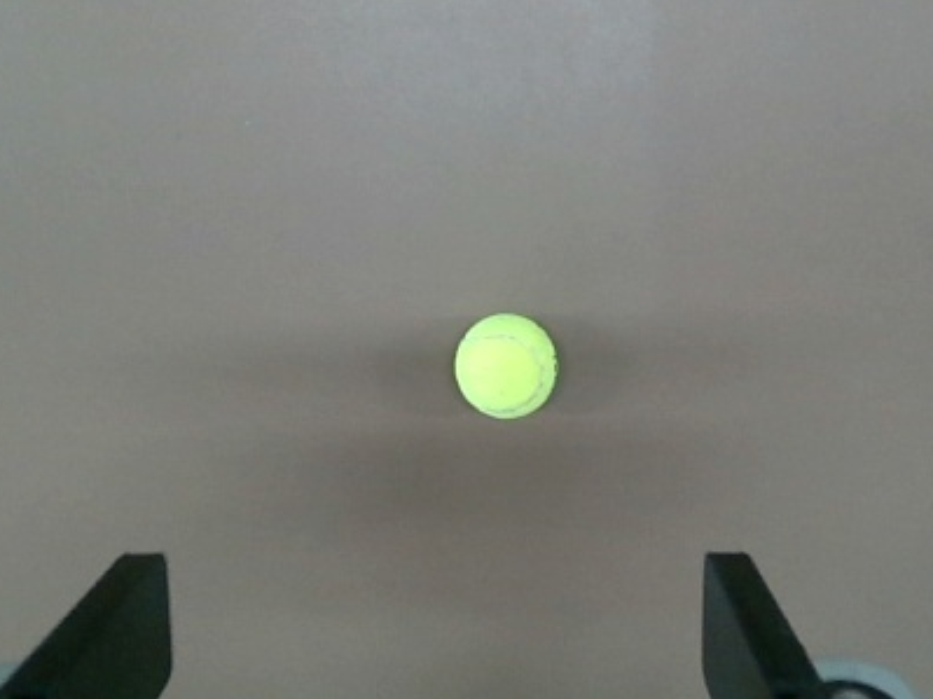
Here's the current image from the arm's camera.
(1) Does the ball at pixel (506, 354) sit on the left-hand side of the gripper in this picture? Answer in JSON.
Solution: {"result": false}
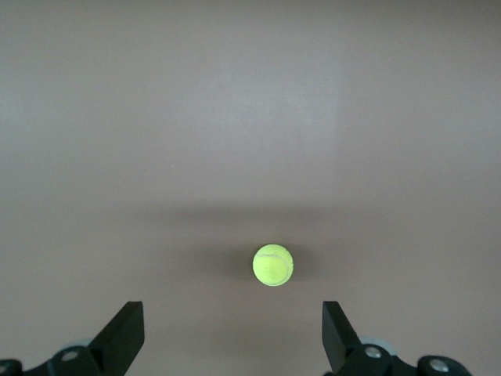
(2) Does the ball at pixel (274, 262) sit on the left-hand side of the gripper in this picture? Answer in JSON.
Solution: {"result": false}
